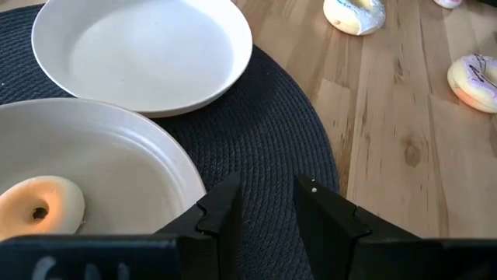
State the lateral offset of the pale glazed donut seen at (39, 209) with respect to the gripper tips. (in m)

Left: 0.140 m

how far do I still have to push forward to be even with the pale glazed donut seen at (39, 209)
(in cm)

3.3 cm

